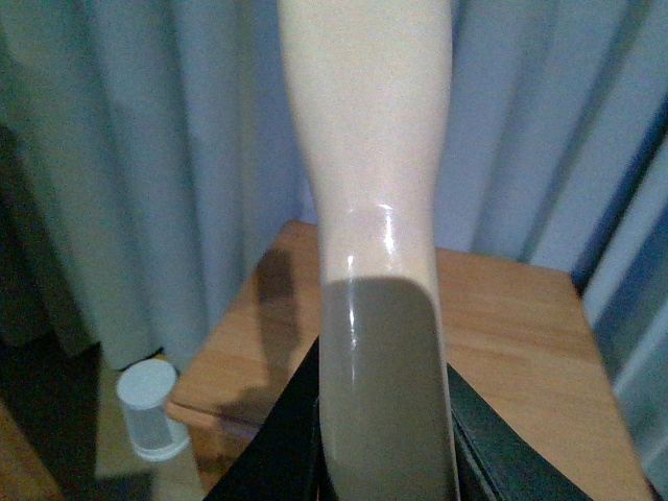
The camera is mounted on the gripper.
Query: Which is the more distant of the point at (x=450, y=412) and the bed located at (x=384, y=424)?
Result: I can't spot any bed.
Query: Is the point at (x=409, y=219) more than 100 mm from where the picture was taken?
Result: no
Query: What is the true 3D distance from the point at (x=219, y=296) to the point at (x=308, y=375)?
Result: ~676 mm
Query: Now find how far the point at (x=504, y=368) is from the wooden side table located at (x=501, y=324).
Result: ~78 mm
